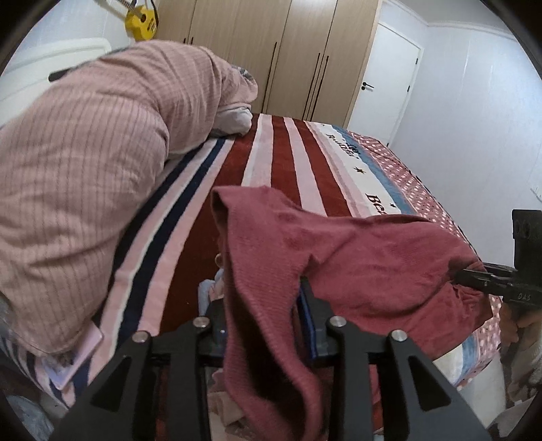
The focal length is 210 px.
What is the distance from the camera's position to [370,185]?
2.209 feet

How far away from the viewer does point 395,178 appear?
0.800 m

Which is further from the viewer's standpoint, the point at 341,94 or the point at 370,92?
the point at 370,92

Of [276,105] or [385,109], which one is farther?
[385,109]

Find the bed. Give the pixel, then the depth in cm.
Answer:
[271,159], 68.4 cm

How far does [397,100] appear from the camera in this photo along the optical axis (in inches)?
83.26

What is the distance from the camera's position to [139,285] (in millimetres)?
269

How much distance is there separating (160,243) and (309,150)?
0.691 meters

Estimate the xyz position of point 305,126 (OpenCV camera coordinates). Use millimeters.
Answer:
(207, -596, 1097)

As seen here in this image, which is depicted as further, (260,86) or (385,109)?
(385,109)

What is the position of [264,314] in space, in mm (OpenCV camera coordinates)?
(-2, 34, 77)

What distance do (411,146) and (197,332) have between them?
309.7 cm

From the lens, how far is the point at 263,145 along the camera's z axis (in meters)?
0.771

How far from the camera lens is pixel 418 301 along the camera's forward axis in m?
0.141

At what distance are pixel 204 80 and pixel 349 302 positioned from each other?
618 mm

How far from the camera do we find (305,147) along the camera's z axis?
2.700 ft

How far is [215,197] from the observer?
122 millimetres

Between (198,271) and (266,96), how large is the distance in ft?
6.350
